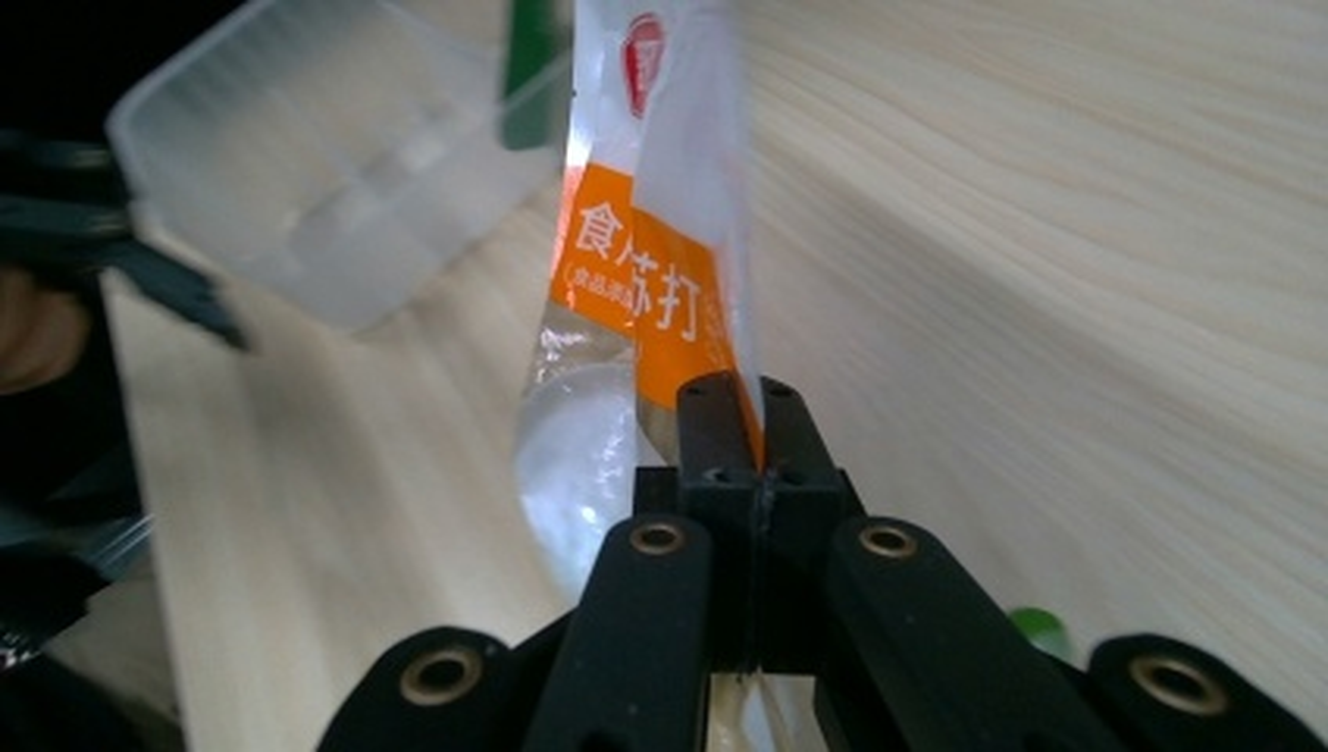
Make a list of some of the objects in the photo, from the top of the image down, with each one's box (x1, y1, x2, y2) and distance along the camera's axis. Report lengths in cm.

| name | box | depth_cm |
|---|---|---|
| clear plastic container | [110, 0, 570, 329] | 38.4 |
| green object | [501, 0, 561, 150] | 28.2 |

